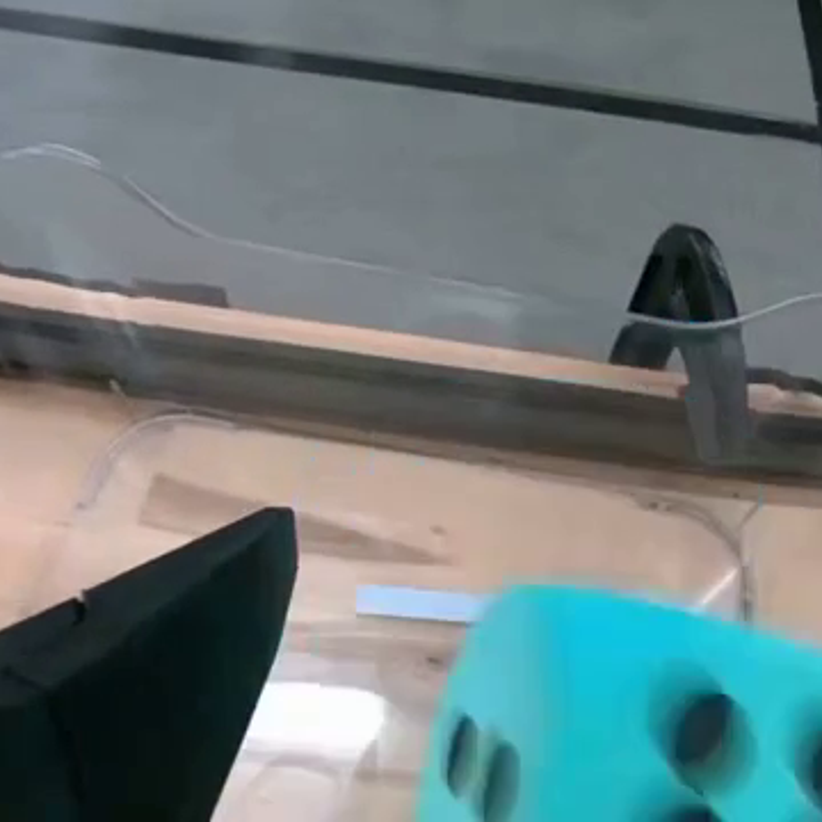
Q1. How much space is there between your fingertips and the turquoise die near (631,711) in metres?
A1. 0.053 metres, roughly.

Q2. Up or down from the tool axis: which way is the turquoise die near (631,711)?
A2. It's down.

